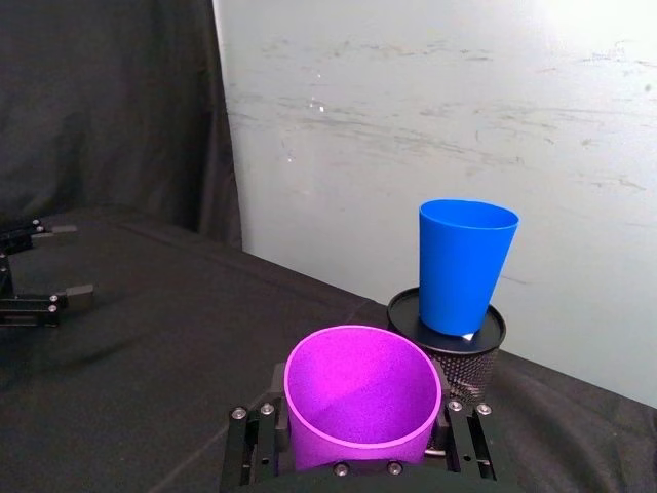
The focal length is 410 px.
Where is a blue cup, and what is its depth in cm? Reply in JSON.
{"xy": [466, 235], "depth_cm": 24.1}
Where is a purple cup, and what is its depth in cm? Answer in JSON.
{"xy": [361, 385], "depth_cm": 16.6}
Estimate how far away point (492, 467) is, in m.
0.12
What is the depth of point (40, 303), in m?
0.30
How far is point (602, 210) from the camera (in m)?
0.55
